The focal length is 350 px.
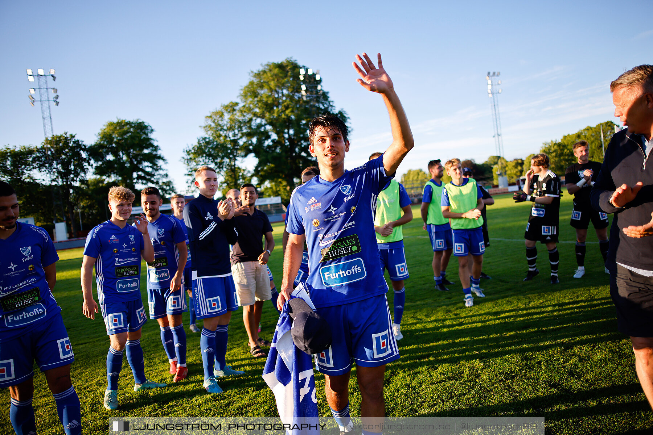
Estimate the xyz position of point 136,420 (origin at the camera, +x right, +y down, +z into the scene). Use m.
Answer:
(-1.92, 2.06, 3.57)

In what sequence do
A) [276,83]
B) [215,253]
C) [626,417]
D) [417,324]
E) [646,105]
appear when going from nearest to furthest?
[646,105] < [626,417] < [215,253] < [417,324] < [276,83]

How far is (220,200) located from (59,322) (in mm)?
2107

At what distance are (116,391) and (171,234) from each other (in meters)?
2.03

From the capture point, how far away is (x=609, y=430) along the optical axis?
2.64 m

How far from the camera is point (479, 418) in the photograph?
295cm

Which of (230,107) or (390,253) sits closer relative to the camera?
(390,253)

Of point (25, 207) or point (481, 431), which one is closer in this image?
point (481, 431)

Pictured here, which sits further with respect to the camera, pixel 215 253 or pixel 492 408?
pixel 215 253

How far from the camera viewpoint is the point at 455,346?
447 cm

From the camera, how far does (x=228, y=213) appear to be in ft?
14.1

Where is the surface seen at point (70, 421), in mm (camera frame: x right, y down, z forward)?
(-2208, 1767, 3045)

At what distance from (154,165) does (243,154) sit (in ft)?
45.8

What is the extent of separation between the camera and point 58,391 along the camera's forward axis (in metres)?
3.02

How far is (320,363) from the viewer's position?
8.28 ft

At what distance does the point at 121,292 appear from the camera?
13.3ft

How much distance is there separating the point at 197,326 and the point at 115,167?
148ft

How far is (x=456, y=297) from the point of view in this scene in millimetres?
6719

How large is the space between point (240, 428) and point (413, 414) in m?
1.58

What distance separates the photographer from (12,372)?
290cm

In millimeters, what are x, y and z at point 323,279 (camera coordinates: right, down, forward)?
(-24, 430, 2455)

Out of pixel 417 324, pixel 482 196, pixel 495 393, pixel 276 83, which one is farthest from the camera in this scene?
pixel 276 83

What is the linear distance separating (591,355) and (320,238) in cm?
340
